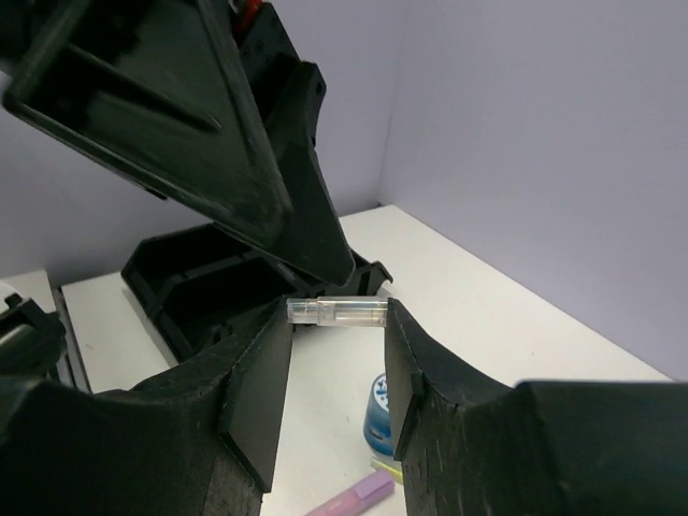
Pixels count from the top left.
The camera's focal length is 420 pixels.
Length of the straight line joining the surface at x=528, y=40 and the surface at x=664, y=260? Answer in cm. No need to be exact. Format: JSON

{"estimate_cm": 39}

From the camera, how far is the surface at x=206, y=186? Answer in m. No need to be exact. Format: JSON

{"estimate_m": 0.12}

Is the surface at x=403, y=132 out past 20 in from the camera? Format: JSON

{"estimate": true}

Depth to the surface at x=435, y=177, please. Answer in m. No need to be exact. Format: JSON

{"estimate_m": 0.90}

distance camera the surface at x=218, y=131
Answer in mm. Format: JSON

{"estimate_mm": 120}

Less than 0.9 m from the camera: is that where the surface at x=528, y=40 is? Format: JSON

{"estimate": true}

